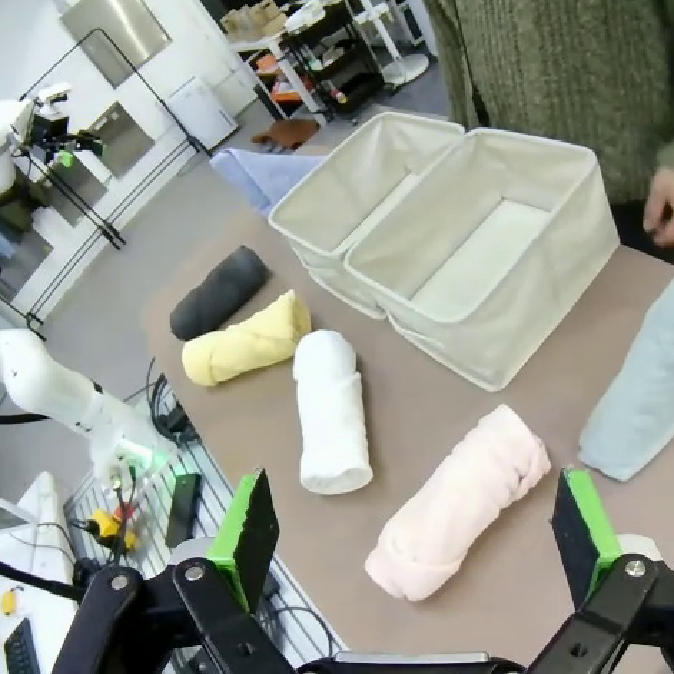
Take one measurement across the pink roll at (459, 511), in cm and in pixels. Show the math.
Physical size ~ 7.3 cm
Endpoints: (427, 481), (482, 532)
Size in the image = sqrt((482 - 427)**2 + (532 - 481)**2) = 75 px
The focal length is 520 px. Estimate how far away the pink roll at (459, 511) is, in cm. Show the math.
Distance = focal length * physical size / size in the image = 520 * 7.3 / 75 = 50.6 cm
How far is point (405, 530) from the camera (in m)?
0.477
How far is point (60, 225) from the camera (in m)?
3.673
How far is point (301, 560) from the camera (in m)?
0.596
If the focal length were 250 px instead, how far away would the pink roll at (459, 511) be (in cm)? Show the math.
Distance = focal length * physical size / size in the image = 250 * 7.3 / 75 = 24.3 cm
